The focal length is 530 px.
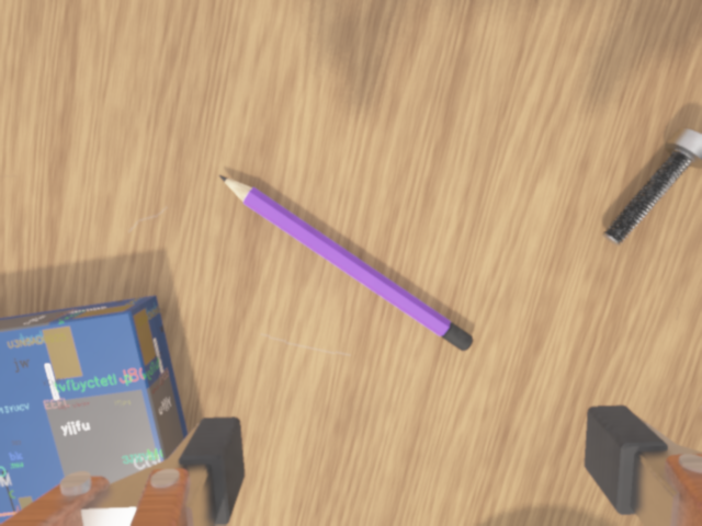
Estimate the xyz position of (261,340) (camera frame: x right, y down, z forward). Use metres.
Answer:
(-0.037, 0.032, 0.216)

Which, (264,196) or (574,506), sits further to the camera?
(574,506)

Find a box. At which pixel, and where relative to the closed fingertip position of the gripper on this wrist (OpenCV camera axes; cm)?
[83,397], offset (-11.3, 1.2, 8.4)

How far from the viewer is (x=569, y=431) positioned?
219 millimetres

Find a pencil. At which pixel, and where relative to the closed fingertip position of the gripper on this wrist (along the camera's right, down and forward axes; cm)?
(351, 264), offset (-1.3, -3.8, 9.0)

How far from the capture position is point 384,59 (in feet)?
0.637

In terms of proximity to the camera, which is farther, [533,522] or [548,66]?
[533,522]

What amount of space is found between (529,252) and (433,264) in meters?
0.037

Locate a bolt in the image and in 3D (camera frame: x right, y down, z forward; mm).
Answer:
(661, 180), at (112, -30, 188)

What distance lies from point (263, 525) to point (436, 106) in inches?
7.53

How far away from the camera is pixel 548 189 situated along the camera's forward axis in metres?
0.201

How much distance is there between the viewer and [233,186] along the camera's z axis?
199mm

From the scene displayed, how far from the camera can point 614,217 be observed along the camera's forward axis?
0.202 metres

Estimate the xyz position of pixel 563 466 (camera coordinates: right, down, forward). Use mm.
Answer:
(90, 86, 222)

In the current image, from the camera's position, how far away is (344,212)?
0.205 meters

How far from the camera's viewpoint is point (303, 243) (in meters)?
0.208

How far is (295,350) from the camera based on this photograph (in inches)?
8.51

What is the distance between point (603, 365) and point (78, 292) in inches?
8.50

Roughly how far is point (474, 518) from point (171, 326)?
15.4 centimetres
